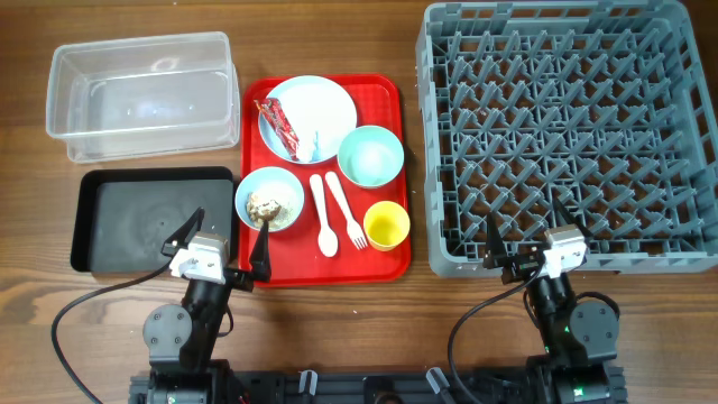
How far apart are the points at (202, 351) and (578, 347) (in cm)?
46.1
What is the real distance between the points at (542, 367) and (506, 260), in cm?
14.2
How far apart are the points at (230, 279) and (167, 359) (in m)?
0.134
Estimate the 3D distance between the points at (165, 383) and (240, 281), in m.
0.153
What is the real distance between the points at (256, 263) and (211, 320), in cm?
9.3
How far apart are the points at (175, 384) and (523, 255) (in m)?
0.475
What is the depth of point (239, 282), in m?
0.677
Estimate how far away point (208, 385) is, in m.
0.631
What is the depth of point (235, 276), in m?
0.685
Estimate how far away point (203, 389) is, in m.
0.627
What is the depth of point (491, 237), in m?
0.706
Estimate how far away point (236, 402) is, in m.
0.733
